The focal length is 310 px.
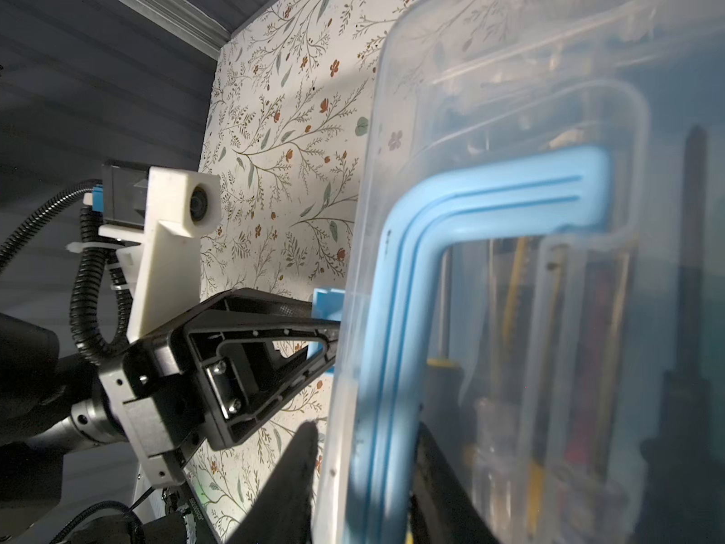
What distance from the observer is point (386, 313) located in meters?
0.076

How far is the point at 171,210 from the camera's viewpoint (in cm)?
15.2

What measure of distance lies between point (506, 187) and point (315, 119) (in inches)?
13.26

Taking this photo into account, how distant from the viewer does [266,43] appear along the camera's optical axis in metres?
0.466

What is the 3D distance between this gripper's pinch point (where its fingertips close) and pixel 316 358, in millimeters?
74

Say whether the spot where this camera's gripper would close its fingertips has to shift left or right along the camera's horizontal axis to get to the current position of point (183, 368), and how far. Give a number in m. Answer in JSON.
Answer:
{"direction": "left", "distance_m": 0.084}

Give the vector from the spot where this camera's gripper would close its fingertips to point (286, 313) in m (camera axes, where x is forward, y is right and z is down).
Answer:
(0.090, -0.045, -0.025)

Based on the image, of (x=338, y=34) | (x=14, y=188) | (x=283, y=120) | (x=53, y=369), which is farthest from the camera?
(x=14, y=188)

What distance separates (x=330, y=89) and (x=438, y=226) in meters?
0.329

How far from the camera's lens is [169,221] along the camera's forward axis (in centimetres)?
15.3

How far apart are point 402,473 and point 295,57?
0.462 metres

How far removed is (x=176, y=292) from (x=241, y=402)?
70 millimetres

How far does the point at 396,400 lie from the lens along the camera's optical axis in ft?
0.245

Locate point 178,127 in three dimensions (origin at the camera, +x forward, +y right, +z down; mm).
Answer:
(621, -378, -278)

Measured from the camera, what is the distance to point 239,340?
154 mm

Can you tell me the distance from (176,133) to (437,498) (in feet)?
2.463

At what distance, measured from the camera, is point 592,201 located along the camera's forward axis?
0.208 ft

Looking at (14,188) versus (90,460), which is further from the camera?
(90,460)

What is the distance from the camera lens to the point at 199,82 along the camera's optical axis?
636 millimetres

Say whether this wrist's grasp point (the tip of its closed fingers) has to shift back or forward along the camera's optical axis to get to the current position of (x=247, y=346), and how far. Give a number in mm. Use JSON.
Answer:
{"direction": "forward", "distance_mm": 82}

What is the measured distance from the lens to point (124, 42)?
544 millimetres

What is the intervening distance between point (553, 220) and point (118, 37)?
77.3cm

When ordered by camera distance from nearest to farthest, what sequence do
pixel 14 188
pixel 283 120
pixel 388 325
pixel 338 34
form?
pixel 388 325 → pixel 338 34 → pixel 283 120 → pixel 14 188

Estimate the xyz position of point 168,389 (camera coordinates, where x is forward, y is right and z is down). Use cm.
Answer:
(14.5, -9.1, 5.2)

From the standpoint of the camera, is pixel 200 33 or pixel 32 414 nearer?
pixel 32 414

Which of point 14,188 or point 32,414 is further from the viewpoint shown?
point 14,188

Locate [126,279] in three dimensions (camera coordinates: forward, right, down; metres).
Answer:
(0.172, -0.132, 0.004)
